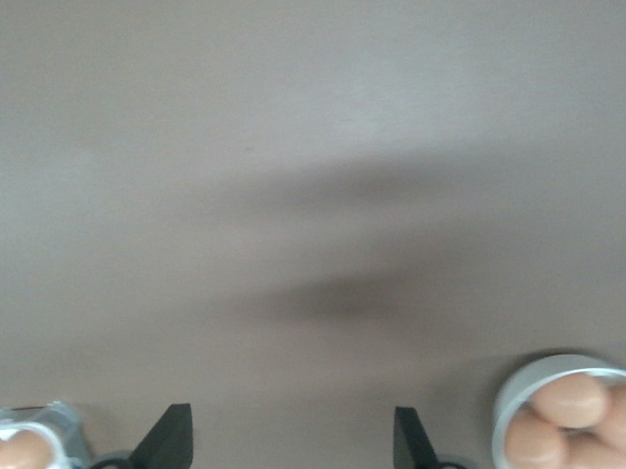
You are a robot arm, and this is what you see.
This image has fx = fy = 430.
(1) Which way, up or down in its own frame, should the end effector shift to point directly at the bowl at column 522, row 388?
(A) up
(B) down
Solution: (B) down
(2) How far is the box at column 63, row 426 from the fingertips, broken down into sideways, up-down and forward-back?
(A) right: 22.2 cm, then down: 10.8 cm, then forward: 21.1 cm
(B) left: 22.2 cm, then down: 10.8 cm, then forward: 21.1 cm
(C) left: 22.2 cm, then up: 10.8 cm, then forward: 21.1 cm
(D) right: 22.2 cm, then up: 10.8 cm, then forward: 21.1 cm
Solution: (B) left: 22.2 cm, then down: 10.8 cm, then forward: 21.1 cm
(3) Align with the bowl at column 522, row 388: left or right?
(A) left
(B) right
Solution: (B) right
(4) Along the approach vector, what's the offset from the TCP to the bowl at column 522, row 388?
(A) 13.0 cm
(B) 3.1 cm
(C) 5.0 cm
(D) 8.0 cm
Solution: (A) 13.0 cm
